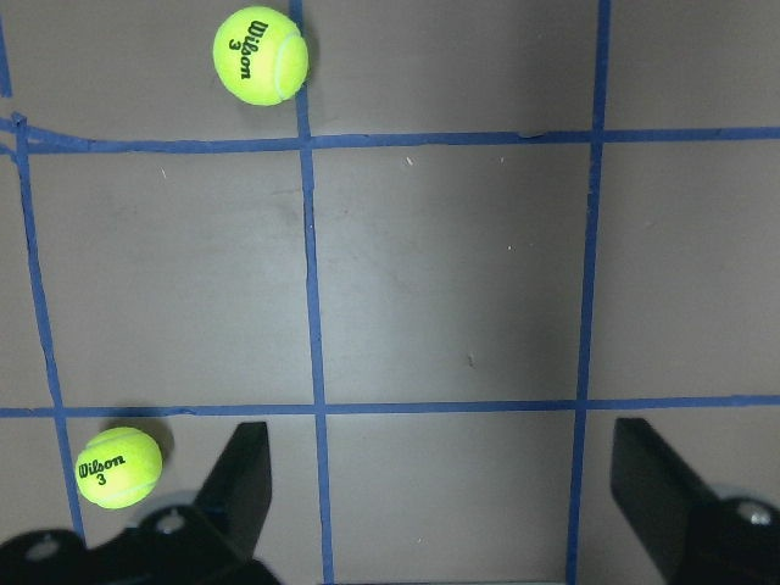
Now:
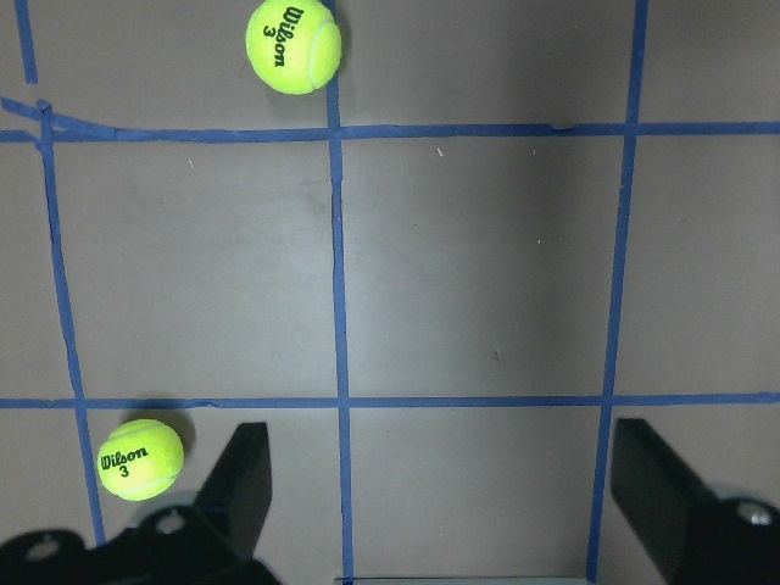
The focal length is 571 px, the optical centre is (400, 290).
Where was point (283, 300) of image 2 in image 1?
[258, 308]
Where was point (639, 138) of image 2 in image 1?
[605, 145]
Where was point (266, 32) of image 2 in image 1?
[231, 45]
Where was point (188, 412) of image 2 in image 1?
[166, 420]
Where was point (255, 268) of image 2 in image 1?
[229, 277]
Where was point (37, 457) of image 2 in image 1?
[17, 466]
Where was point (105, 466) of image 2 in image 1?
[82, 474]
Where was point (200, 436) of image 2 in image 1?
[178, 444]
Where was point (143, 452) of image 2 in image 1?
[120, 460]
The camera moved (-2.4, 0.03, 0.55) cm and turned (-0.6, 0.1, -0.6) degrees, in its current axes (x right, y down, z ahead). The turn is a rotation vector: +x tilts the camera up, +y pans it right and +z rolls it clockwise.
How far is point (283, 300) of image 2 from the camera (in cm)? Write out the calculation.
Match in image 1: (258, 308)
Lens distortion: small
Corrected for the turn = (258, 308) rotated by (0.6, -0.1, 0.6) degrees = (257, 301)
Shift in x = 257 - 283 = -26 px
Pixels from centre = 257 - 400 = -143 px
Depth = (focal length × move right - pixels from centre × move ahead) / shift = (571 × (-2.4) - (-143) × 0.55) / (-26) = (-1370.4 - (-78.65)) / (-26) = -1291.75 / (-26) = 49.7 cm
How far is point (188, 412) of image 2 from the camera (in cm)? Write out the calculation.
Match in image 1: (166, 420)
Lens distortion: small
Corrected for the turn = (166, 420) rotated by (0.6, -0.1, 0.6) degrees = (164, 411)
Shift in x = 164 - 188 = -24 px
Pixels from centre = 164 - 400 = -236 px
Depth = (focal length × move right - pixels from centre × move ahead) / shift = (571 × (-2.4) - (-236) × 0.55) / (-24) = (-1370.4 - (-129.8)) / (-24) = -1240.6 / (-24) = 51.7 cm
